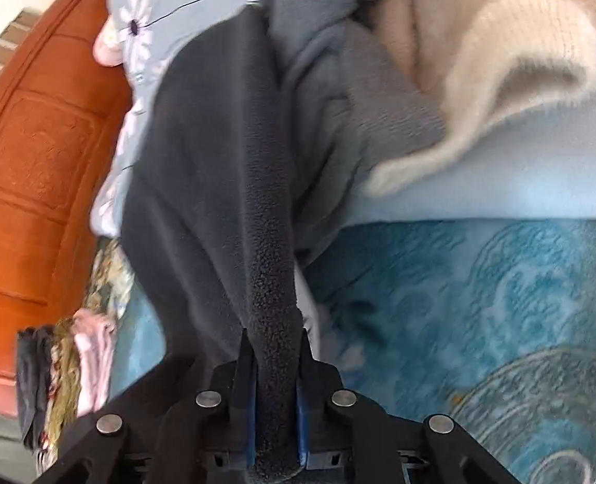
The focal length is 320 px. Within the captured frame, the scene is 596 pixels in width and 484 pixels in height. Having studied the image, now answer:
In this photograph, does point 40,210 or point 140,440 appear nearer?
point 140,440

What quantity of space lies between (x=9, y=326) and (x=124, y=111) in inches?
32.37

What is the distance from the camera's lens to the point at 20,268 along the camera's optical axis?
680 mm

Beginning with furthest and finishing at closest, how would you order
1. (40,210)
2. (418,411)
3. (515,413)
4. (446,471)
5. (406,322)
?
1. (40,210)
2. (406,322)
3. (418,411)
4. (515,413)
5. (446,471)

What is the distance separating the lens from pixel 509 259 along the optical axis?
18.6cm

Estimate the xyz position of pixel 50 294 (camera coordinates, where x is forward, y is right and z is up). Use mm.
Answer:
(747, -752, -154)

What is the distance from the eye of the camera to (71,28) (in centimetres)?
77.0

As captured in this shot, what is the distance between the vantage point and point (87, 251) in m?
0.848

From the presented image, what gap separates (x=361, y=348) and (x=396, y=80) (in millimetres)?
194

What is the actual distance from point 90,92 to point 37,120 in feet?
0.706

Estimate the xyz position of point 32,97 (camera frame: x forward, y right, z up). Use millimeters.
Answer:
(704, -870, 508)

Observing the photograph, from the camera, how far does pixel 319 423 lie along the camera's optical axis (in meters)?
0.071

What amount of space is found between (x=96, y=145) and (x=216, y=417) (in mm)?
1093

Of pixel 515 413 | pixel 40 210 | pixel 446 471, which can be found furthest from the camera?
pixel 40 210

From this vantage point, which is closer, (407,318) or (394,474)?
(394,474)

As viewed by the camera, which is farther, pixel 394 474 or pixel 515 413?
pixel 515 413

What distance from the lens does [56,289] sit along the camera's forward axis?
0.763 metres

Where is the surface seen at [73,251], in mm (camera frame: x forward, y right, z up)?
(811, -695, -23)

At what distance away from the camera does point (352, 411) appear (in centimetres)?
7.1

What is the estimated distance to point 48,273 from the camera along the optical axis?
2.453ft

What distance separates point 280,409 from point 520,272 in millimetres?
185

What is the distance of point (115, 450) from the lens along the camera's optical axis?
0.052 metres

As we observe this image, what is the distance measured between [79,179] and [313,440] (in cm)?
106.6
